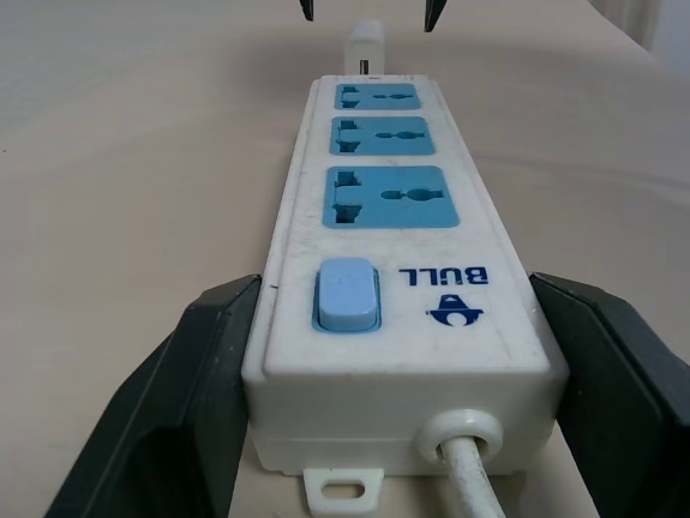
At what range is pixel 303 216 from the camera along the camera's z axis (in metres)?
0.119

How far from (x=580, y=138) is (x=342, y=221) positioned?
0.162 m

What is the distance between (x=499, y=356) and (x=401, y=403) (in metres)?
0.019

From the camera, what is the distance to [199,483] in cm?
6.4

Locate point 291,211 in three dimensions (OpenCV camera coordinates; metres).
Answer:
(-0.014, -0.012, 0.123)

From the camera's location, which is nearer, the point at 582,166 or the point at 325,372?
the point at 325,372

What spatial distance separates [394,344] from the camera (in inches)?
3.23

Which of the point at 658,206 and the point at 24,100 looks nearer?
the point at 658,206

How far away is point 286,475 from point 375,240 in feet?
0.176

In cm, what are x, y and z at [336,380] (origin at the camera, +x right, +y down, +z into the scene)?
(-0.1, 2.0, 7.9)

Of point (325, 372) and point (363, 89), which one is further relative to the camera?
point (363, 89)

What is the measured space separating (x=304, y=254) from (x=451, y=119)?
9.7 cm

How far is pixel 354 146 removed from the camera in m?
0.156

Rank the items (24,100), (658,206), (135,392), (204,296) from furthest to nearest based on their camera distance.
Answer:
(24,100) > (658,206) > (204,296) > (135,392)

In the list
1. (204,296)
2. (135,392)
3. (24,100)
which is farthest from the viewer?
(24,100)

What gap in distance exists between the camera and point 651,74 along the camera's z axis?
299mm

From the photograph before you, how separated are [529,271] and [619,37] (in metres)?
0.326

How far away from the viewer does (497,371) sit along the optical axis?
0.077 metres

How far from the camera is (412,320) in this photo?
8.7 centimetres

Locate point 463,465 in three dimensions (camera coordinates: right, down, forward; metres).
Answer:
(0.020, 0.035, 0.080)

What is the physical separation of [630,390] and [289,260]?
0.067m

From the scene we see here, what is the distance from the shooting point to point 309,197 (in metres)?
0.127

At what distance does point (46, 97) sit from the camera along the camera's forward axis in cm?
30.9
